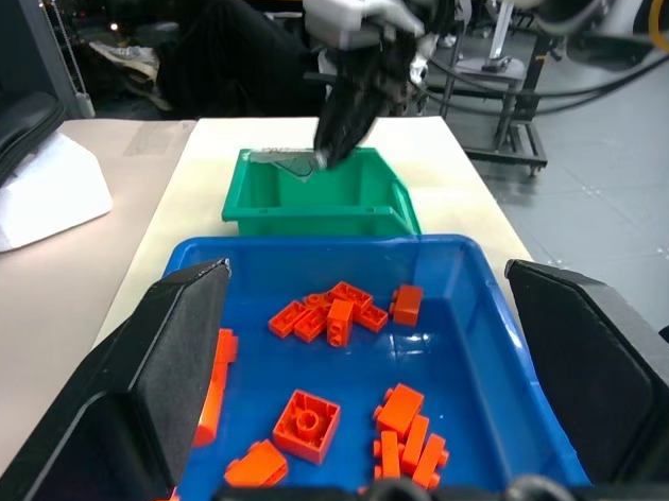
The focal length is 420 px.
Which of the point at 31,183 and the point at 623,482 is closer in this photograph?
the point at 623,482

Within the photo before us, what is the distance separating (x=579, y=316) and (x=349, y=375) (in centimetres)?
22.6

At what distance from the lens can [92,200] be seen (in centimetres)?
42.6

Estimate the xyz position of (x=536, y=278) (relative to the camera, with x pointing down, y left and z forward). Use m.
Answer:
(0.006, -0.043, 0.088)

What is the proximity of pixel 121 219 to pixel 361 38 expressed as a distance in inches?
12.38

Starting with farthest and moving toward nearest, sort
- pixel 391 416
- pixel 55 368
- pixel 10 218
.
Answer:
pixel 10 218 > pixel 55 368 > pixel 391 416

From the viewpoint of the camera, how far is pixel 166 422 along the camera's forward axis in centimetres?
6.6

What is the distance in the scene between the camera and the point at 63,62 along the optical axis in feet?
3.48

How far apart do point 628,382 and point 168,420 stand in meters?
0.07

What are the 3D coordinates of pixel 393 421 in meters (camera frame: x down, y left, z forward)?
(0.101, -0.035, 0.245)

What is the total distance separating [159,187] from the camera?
0.49 metres

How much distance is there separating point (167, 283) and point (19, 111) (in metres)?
0.45

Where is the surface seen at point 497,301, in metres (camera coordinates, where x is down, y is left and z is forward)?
(0.033, -0.105, 0.268)

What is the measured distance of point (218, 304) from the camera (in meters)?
0.09

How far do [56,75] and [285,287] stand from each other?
1.07 metres

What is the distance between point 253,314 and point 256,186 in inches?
5.46

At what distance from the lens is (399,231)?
0.33 m

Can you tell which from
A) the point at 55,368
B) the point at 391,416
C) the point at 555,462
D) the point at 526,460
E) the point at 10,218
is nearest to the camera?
the point at 555,462

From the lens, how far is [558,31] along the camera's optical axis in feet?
1.05

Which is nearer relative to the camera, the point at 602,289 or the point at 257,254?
the point at 602,289

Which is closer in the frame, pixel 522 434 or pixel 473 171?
pixel 522 434

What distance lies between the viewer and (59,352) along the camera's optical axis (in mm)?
301

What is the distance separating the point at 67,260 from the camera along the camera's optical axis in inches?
15.04
